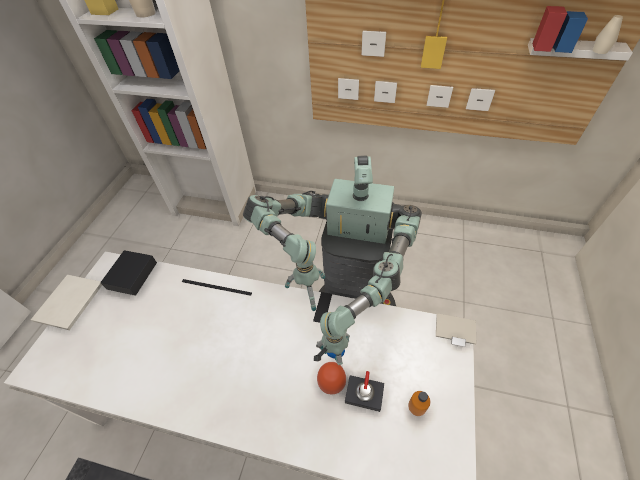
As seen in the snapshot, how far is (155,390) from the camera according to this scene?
1.59 metres

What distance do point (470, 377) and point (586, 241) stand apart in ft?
6.92

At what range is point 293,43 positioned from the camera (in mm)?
2406

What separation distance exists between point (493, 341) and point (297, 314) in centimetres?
147.5

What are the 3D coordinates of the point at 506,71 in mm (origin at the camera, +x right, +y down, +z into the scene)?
(1111, -1004, 2150)

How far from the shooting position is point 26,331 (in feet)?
8.69

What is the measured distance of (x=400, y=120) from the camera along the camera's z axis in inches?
100.70

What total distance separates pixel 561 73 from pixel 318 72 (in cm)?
145.8

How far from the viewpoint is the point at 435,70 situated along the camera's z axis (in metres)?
2.24

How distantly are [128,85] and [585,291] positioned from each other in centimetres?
350.3

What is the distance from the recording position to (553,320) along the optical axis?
2518mm

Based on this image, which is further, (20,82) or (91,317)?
(20,82)

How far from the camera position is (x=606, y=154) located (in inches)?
97.24

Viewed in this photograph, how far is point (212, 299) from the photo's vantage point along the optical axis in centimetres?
186.9

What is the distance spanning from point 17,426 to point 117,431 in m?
0.65

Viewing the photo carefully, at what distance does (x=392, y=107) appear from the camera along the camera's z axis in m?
2.50

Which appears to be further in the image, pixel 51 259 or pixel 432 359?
pixel 51 259

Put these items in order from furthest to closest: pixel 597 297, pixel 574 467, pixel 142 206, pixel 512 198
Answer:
1. pixel 142 206
2. pixel 512 198
3. pixel 597 297
4. pixel 574 467

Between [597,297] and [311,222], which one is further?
[311,222]

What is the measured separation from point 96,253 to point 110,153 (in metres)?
1.04

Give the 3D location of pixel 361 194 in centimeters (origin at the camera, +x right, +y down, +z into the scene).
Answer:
(17.4, -19.0, 151.0)

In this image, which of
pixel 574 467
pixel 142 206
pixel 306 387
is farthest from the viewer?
pixel 142 206

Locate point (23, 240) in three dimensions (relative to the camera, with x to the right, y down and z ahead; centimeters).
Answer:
(-229.9, 0.4, 279.9)
